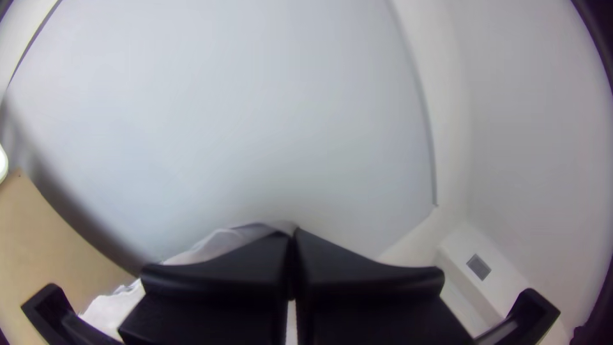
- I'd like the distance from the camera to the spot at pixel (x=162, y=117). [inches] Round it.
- 21 inches
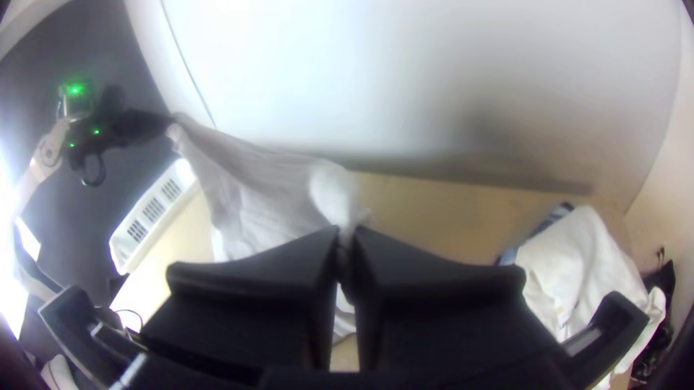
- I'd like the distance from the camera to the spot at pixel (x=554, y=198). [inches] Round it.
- 15 inches
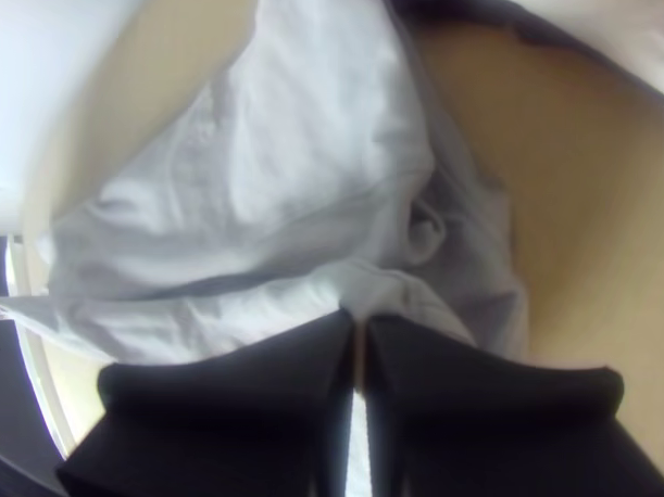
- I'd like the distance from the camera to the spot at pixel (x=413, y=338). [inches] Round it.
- 3 inches
